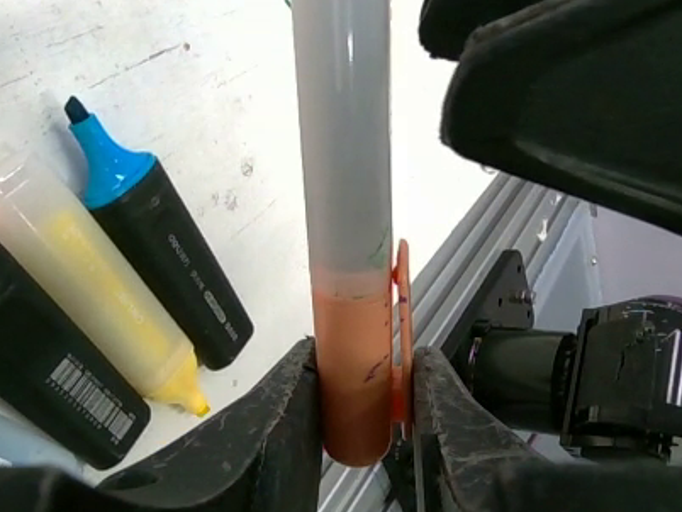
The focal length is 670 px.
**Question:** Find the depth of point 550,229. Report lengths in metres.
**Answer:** 0.542

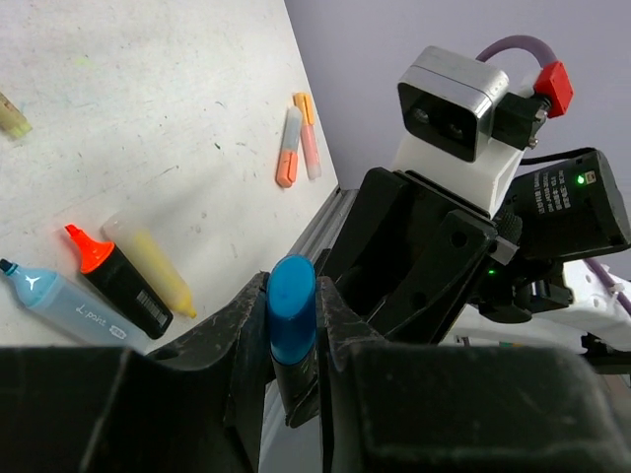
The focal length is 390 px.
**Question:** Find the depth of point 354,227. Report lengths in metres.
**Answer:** 0.198

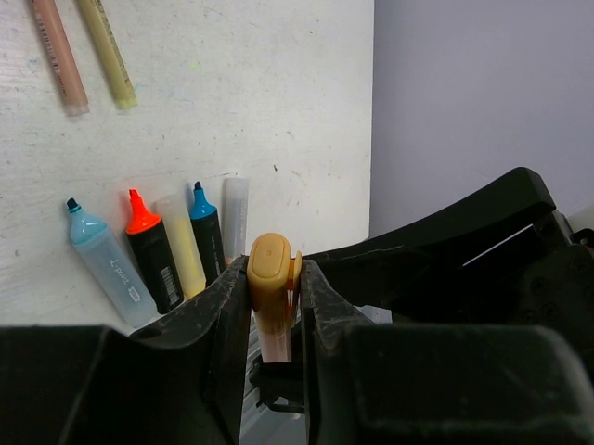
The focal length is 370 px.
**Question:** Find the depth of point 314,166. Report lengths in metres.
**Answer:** 0.456

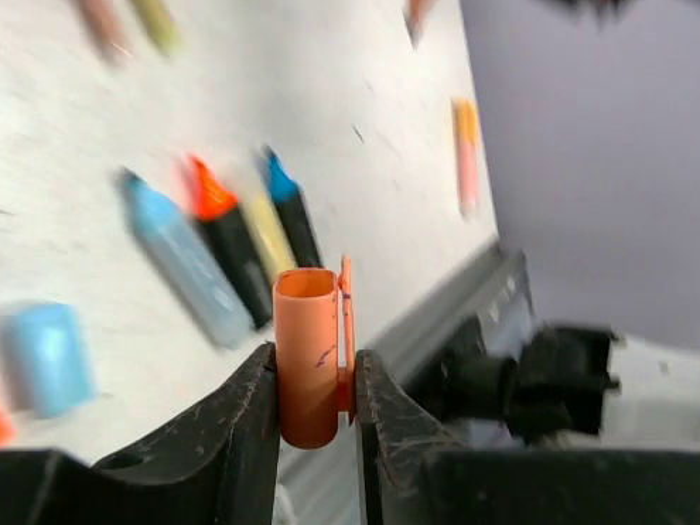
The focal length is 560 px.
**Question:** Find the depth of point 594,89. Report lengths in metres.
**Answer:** 0.637

